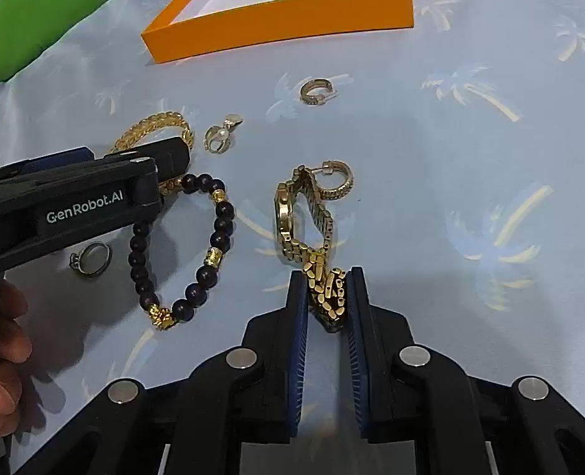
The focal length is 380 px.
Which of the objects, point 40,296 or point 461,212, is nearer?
point 461,212

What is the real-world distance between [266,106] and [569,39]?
19.2 cm

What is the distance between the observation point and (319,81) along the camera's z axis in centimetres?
19.8

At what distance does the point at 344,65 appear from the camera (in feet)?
0.676

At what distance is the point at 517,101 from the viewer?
0.154 m

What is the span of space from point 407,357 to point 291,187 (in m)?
0.099

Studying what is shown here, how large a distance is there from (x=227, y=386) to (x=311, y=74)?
0.616 ft

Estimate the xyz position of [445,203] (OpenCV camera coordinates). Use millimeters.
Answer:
(58, -12, 138)

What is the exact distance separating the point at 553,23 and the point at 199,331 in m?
0.268

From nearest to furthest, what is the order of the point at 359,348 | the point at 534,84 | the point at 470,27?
the point at 359,348 < the point at 534,84 < the point at 470,27

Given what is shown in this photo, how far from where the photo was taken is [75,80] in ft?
1.084

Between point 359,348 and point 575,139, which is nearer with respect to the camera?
point 359,348

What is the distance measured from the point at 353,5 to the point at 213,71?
0.105 m

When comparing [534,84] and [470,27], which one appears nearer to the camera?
[534,84]

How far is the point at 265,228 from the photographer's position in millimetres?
157

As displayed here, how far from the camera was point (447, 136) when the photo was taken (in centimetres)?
15.6

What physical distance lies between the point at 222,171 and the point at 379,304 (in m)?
0.102

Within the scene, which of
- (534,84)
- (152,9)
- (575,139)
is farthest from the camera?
(152,9)

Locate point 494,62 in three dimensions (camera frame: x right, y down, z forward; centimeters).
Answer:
(11.0, -9.4, 17.3)

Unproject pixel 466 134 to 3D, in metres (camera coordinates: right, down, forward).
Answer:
(0.077, -0.044, 0.153)

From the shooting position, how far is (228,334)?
5.34 inches

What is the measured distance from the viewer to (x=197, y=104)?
0.227 m

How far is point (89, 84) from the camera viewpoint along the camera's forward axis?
31.0 cm
